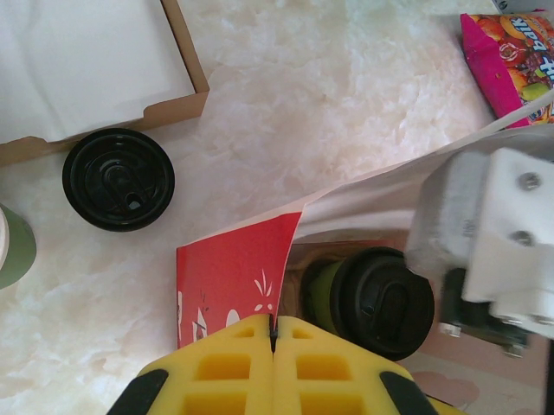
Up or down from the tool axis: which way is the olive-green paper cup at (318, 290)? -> down
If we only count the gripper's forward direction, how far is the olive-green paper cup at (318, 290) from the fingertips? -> 16.4 cm
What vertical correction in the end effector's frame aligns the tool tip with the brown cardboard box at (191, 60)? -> up by 5.9 cm
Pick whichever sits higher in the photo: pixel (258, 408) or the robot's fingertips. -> the robot's fingertips
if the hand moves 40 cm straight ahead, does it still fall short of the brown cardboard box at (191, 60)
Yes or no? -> no
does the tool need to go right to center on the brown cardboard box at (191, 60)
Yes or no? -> no
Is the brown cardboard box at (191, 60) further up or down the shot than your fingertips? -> up
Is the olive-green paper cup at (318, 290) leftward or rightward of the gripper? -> right
